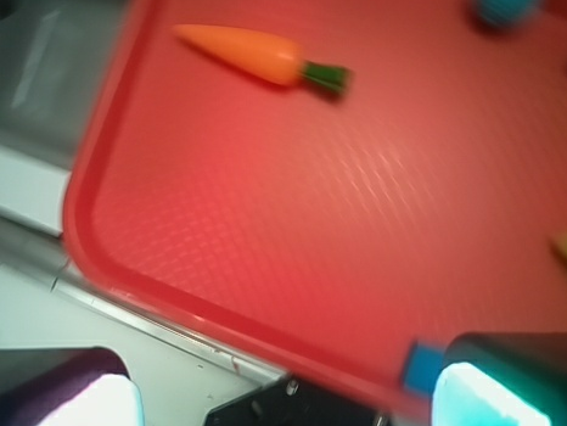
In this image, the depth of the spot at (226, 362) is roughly 298 millimeters.
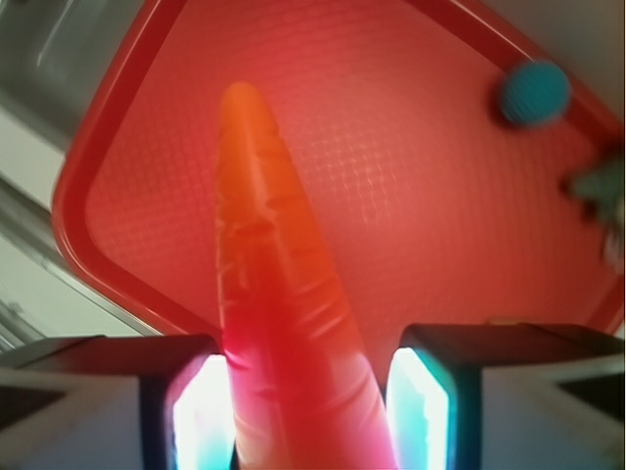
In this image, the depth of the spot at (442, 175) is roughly 255 millimeters.
